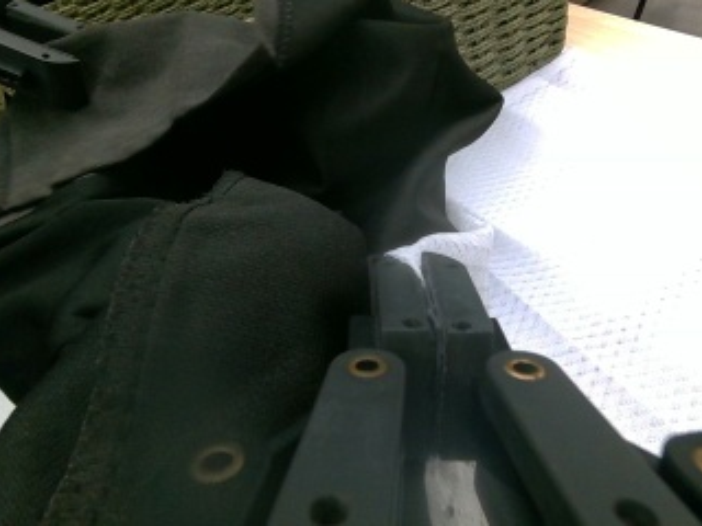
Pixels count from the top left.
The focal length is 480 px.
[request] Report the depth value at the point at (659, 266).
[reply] approximately 0.233m
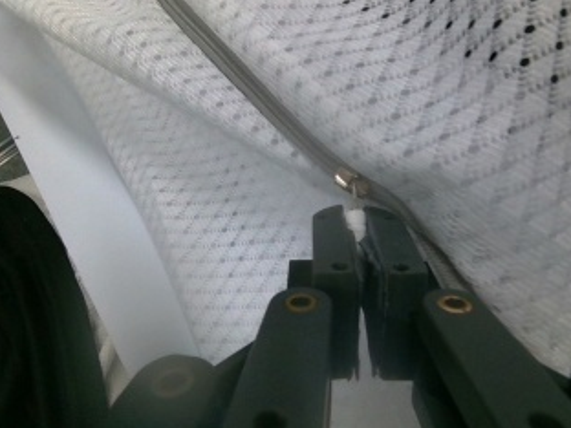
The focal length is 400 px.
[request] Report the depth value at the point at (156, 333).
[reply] approximately 0.156m
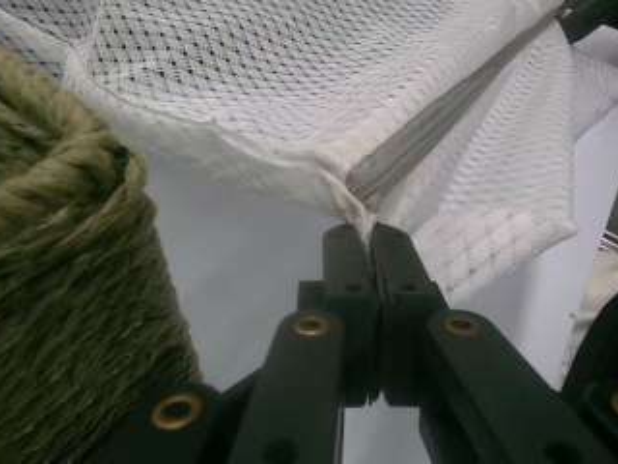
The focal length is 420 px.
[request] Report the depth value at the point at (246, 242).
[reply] approximately 0.209m
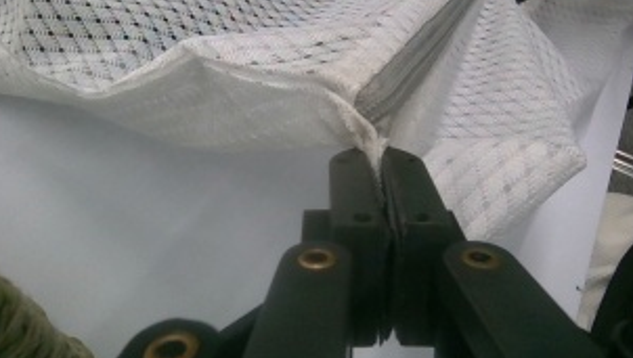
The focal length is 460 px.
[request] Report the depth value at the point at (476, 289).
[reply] approximately 0.063m
